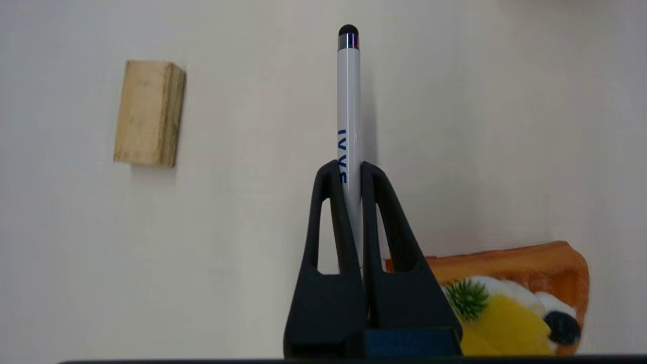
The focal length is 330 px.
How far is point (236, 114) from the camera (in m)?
0.193
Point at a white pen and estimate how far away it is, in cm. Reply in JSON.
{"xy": [349, 101], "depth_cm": 12.0}
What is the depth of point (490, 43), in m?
0.177
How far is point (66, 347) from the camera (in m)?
0.198
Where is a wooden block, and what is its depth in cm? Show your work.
Position in the image: (153, 79)
Edge pixels: (143, 163), (155, 61)
Apparent size = √((155 - 143)² + (163 - 61)²) = 103 px
Physical size ≈ 5.8 cm
Depth = focal length · physical size / apparent size = 330 · 5.8 / 103 = 18.6 cm
